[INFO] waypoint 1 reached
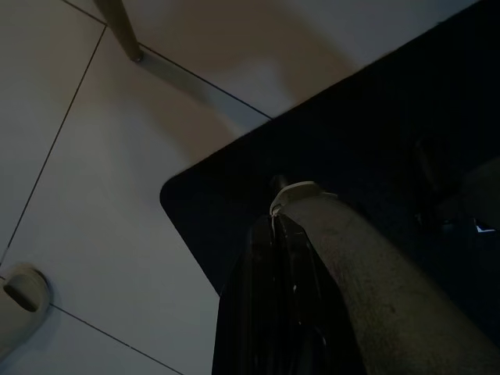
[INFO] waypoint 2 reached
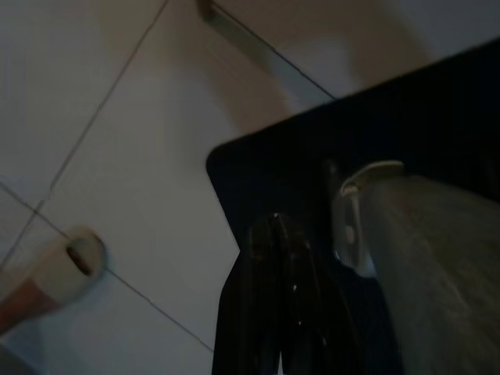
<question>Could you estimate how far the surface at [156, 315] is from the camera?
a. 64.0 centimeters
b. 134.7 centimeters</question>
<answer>a</answer>
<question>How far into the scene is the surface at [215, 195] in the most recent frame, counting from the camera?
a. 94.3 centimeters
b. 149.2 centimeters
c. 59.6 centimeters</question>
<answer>c</answer>
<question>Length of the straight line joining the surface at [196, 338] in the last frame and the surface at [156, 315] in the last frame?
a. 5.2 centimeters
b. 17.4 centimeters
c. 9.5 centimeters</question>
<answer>c</answer>
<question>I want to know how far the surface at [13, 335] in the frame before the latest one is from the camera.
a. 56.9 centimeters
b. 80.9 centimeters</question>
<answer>a</answer>
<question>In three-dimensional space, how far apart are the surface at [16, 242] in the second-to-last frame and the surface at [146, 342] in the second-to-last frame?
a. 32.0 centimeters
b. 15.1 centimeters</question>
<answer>a</answer>
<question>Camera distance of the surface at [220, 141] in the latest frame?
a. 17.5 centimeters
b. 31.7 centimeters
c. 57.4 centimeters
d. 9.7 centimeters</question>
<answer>c</answer>
